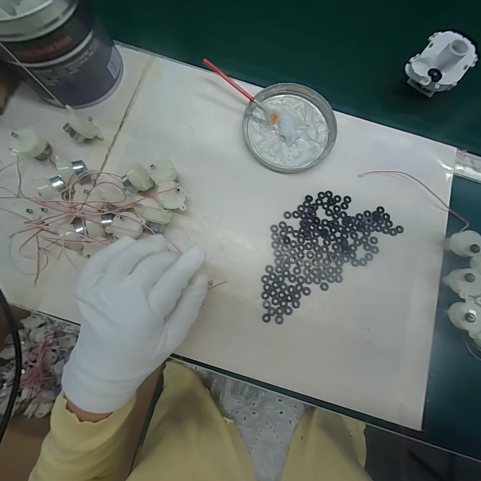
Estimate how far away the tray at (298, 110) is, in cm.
29.2
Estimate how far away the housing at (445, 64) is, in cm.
29.7
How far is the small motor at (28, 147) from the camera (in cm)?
26.2
